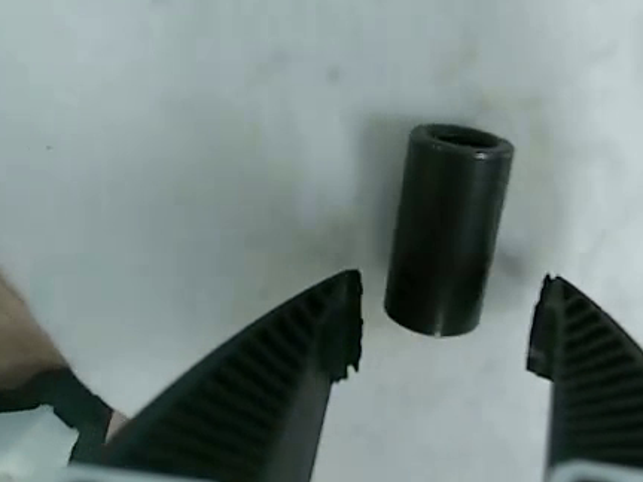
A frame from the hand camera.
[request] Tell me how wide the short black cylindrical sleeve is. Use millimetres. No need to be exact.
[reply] 17mm
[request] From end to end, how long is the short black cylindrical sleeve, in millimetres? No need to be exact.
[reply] 36mm
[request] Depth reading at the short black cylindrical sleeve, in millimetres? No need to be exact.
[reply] 108mm
